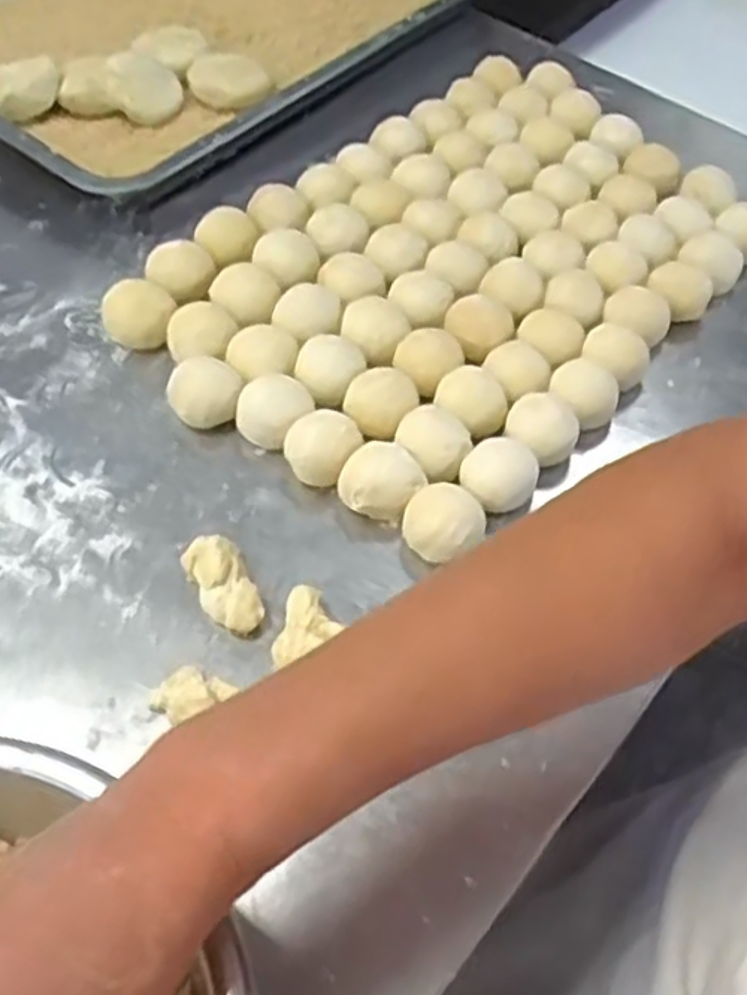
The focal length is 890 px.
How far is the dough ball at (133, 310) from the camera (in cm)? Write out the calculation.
Edges: (99, 308), (175, 308)
Physical size ≈ 5.0 cm
Size in the image = 175 − 99 = 76 px
Distance from the camera = focal length × physical size ÷ size in the image = 890 × 5.0 ÷ 76 = 58.6 cm
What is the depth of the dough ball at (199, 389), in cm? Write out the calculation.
Edges: (202, 354), (202, 433)
Physical size ≈ 4.9 cm
Size in the image = 433 − 354 = 79 px
Distance from the camera = focal length × physical size ÷ size in the image = 890 × 4.9 ÷ 79 = 55.2 cm
